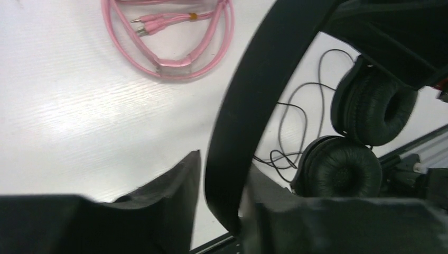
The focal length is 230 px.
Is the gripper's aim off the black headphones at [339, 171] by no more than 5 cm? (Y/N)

N

